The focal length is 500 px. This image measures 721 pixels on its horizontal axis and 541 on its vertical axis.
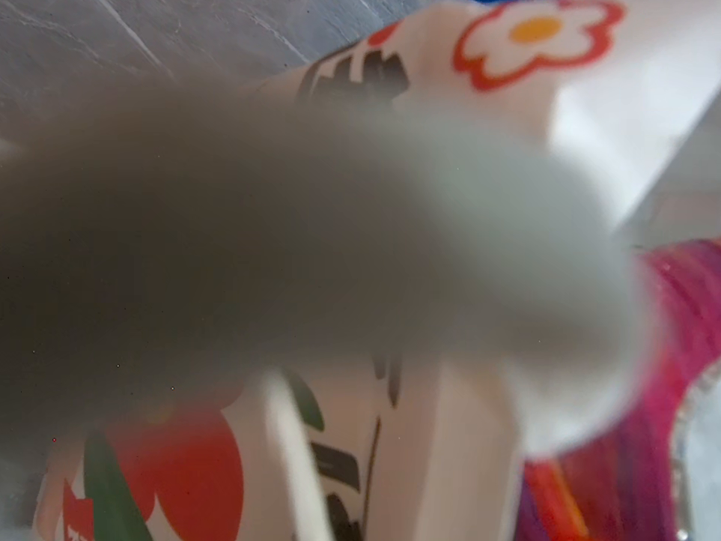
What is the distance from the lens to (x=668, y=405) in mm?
67

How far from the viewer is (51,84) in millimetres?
344

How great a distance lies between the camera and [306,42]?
477mm

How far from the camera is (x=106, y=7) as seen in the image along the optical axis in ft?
1.251

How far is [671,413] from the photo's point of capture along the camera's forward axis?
67mm

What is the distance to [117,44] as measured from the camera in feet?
1.236

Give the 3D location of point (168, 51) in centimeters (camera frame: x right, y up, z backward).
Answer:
(-15.1, 16.2, -39.7)

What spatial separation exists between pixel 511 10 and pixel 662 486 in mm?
67

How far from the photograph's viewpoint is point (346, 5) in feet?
1.705

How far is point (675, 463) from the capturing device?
0.214 feet

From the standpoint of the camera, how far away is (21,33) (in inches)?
13.51

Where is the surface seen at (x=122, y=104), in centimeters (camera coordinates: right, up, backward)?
(-17.2, 11.3, -36.5)

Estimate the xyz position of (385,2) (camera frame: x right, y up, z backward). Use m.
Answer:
(0.028, 0.278, -0.554)
